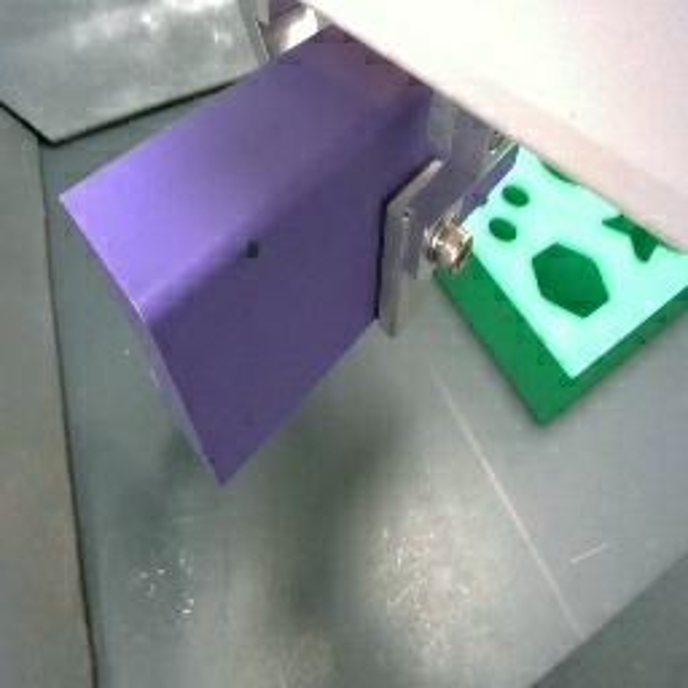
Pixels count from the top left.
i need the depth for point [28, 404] approx. 27.5 cm
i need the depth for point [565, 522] approx. 26.1 cm
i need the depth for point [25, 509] approx. 24.1 cm
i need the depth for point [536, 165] approx. 33.6 cm
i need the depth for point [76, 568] approx. 24.3 cm
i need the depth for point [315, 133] approx. 9.2 cm
